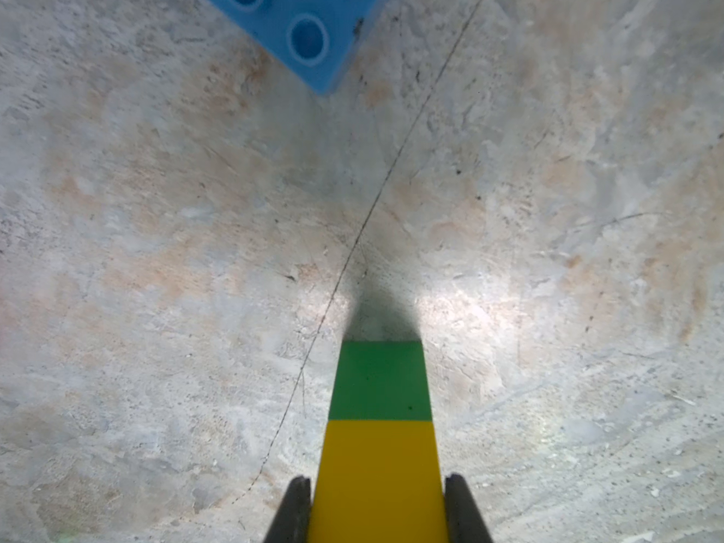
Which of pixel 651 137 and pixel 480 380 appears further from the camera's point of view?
pixel 480 380

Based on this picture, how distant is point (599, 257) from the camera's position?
0.123 m

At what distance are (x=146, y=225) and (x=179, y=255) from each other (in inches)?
0.55

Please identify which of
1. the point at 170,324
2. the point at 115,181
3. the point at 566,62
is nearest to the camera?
the point at 566,62

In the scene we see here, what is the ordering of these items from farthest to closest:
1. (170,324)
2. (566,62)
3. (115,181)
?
1. (170,324)
2. (115,181)
3. (566,62)

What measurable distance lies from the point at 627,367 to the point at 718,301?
37 mm

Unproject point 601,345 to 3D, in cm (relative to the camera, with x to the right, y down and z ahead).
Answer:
(9.2, 2.7, 13.6)

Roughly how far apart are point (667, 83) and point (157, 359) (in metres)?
0.196

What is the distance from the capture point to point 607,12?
0.097 meters

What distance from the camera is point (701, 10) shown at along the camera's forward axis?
95 millimetres

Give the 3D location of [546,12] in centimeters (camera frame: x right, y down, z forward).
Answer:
(5.0, -6.5, 9.8)

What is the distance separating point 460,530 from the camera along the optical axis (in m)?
0.072

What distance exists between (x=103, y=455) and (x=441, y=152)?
0.646ft

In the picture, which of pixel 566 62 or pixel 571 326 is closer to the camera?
pixel 566 62

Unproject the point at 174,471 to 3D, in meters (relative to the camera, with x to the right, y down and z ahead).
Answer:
(-0.090, 0.090, 0.178)

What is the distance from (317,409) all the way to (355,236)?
76 mm

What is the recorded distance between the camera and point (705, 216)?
0.115 meters

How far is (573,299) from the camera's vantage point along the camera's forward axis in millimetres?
130

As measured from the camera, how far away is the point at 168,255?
0.134m

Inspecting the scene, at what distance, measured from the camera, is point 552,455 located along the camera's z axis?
0.525 feet

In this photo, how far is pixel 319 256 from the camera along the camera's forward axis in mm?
130

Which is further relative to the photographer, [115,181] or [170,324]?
[170,324]

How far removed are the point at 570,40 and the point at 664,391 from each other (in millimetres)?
132
